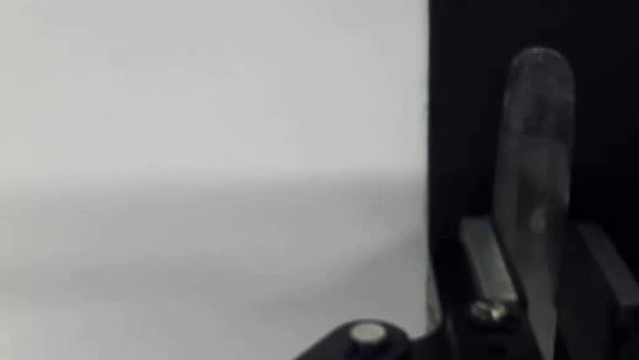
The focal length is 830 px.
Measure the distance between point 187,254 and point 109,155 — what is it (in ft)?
0.085

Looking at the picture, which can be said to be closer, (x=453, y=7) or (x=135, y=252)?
(x=453, y=7)

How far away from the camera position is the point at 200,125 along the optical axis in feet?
0.523

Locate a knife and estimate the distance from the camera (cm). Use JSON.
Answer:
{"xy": [538, 131], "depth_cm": 15.4}

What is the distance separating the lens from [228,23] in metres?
0.150

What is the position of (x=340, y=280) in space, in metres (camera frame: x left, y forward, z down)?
(-0.005, 0.174, 0.021)

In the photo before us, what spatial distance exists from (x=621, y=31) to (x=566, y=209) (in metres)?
0.035

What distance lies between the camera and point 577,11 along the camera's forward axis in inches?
5.71

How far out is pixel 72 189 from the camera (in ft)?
0.547

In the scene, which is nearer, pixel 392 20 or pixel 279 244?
pixel 392 20

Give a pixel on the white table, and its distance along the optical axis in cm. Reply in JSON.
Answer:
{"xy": [28, 40], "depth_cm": 15.4}

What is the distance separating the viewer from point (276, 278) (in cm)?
17.5

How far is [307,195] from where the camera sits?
16.5cm

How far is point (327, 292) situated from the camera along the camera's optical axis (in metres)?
0.176

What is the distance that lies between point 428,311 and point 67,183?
78 mm

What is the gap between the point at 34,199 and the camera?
0.552 feet

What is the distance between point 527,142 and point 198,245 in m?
0.069

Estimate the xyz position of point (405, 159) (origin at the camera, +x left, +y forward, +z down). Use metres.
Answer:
(-0.017, 0.161, -0.004)
